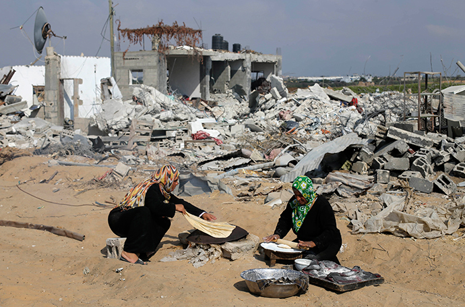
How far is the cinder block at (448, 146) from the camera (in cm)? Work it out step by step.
Opposite edges: (441, 143), (454, 147)
Actual size ≈ 30.7 cm
Size in pixels = √((454 − 441)² + (147 − 143)²) = 14 px
Focal length ≈ 360 px
Depth = focal length × actual size ÷ size in pixels = 360 × 30.7 ÷ 14 = 789.4 cm
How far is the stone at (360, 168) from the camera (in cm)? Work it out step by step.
Opposite edges: (351, 168), (368, 168)
Actual size ≈ 39.0 cm
Size in pixels = 368 − 351 = 17 px
Depth = focal length × actual size ÷ size in pixels = 360 × 39.0 ÷ 17 = 825.9 cm
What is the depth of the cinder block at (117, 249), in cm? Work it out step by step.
Opposite edges: (117, 237), (117, 259)
Actual size ≈ 25.2 cm
Size in pixels = 259 − 237 = 22 px
Depth = focal length × actual size ÷ size in pixels = 360 × 25.2 ÷ 22 = 412.4 cm
